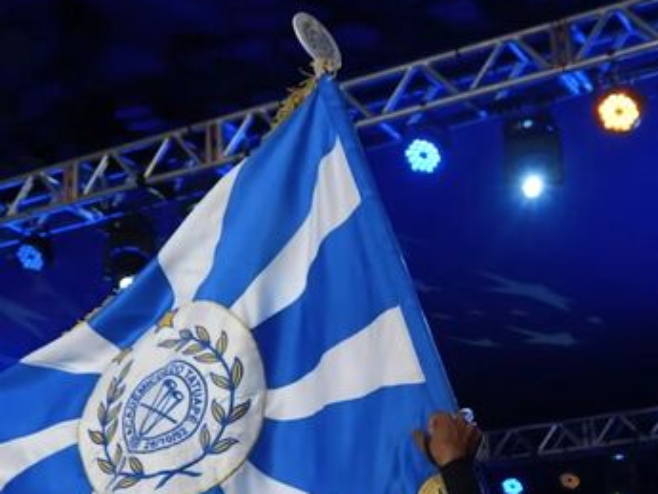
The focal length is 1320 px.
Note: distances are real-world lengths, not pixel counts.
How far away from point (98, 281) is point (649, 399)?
5037 millimetres

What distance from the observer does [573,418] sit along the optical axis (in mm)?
12236

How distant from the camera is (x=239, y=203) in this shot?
3295 mm

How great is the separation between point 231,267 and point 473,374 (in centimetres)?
819

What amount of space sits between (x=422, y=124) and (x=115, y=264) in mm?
2100

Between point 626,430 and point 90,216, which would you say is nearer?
point 90,216

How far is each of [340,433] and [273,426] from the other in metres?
0.18

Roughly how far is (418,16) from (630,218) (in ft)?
7.23

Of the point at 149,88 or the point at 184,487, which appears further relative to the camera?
the point at 149,88

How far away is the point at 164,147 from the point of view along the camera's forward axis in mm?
7921

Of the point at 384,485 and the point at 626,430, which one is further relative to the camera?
the point at 626,430

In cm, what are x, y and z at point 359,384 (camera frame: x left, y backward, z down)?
(-7, -288, 30)

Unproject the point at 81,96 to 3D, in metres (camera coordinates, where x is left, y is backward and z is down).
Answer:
(1.45, -7.81, -0.88)

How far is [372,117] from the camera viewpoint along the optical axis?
7.38 meters

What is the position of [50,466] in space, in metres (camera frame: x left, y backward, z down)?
(0.69, -3.24, 0.54)

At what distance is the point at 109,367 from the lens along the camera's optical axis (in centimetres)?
328

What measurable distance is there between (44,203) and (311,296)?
583cm

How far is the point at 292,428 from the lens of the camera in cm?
296

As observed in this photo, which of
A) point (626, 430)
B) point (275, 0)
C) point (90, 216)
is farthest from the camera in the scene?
point (626, 430)

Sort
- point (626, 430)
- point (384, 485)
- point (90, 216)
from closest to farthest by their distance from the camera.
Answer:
point (384, 485) < point (90, 216) < point (626, 430)

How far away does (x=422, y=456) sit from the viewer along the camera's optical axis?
8.82 ft

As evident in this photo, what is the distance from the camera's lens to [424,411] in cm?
272

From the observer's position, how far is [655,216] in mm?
8324
